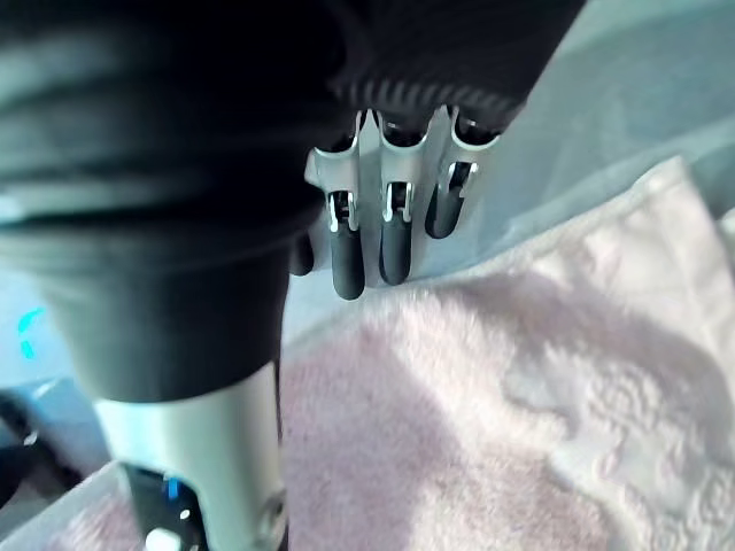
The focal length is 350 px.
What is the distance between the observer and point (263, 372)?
6.1 centimetres

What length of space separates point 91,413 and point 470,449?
0.16 metres

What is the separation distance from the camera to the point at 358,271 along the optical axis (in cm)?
14.3

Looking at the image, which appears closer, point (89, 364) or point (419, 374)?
point (89, 364)

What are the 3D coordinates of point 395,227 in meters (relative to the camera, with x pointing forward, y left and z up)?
(0.135, -0.015, 0.024)

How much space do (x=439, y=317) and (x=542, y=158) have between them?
7.6 cm

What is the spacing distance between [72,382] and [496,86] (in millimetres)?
175

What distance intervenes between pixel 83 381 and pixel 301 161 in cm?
4.8

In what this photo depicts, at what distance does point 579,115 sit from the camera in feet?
0.45

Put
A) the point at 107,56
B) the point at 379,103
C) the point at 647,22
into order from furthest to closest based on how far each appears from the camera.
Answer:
1. the point at 647,22
2. the point at 379,103
3. the point at 107,56

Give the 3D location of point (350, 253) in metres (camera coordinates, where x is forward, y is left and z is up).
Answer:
(0.138, 0.003, 0.014)

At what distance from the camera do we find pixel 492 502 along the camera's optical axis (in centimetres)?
15.4

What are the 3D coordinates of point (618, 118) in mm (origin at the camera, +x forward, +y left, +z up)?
(141, -105, 69)

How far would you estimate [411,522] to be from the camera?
5.99 inches

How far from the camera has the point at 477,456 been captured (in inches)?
6.11

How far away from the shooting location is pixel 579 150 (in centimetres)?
14.3

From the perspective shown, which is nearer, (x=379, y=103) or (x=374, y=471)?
(x=379, y=103)

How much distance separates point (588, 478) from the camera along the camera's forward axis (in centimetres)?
15.3

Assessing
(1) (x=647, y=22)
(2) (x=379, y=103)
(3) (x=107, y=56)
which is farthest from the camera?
(1) (x=647, y=22)

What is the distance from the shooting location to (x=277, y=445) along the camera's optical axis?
0.223 feet

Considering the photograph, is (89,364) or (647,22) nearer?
(89,364)

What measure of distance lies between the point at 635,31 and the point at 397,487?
20.8 centimetres

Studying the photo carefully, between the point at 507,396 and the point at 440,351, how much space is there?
0.112 feet
